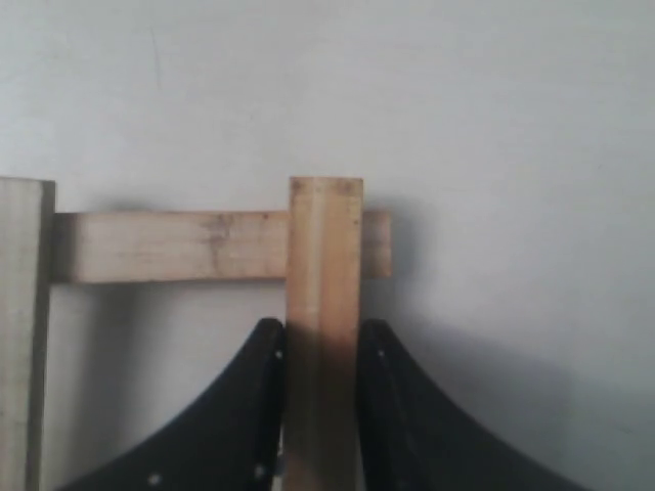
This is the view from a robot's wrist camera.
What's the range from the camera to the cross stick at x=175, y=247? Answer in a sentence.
Seen from the camera, the cross stick at x=175, y=247 lies at a depth of 4.6 inches.
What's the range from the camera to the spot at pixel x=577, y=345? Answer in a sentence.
Looking through the camera, the spot at pixel x=577, y=345 is about 5.7 inches away.
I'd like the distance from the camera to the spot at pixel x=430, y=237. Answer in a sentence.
The spot at pixel x=430, y=237 has a depth from the camera of 5.8 inches.
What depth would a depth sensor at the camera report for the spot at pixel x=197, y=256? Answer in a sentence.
From the viewpoint of this photo, the spot at pixel x=197, y=256 is 4.6 inches away.
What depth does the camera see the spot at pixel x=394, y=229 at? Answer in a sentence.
Relative to the camera, the spot at pixel x=394, y=229 sits at a depth of 5.8 inches.
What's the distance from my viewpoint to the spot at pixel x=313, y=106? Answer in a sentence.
Relative to the camera, the spot at pixel x=313, y=106 sits at a depth of 5.9 inches.
